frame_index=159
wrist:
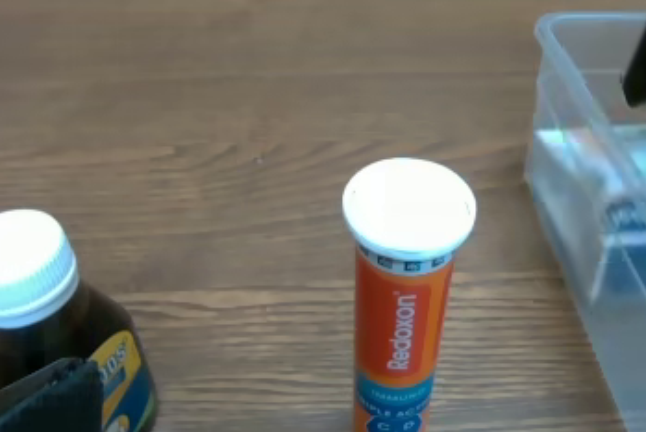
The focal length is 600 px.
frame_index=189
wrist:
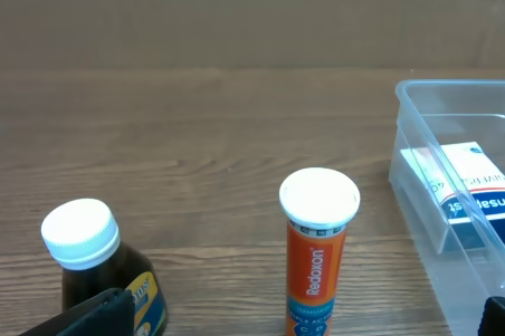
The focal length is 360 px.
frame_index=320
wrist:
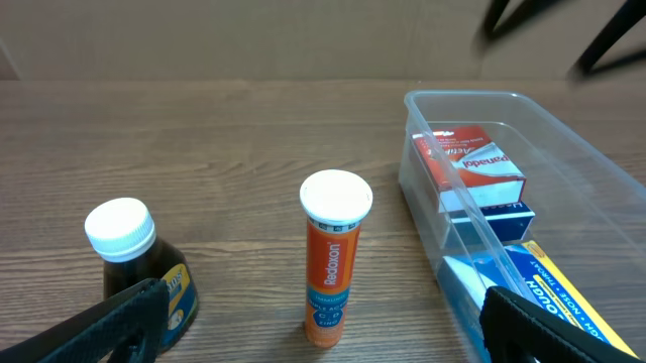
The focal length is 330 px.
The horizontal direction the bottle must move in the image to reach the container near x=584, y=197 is right.
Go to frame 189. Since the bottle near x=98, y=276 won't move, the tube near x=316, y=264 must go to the left in the image to meet it.
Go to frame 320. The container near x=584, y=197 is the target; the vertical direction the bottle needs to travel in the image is up.
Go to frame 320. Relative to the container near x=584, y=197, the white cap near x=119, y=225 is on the left in the image.
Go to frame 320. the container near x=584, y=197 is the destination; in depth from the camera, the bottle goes farther
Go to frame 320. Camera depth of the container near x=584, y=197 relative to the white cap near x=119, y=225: farther.
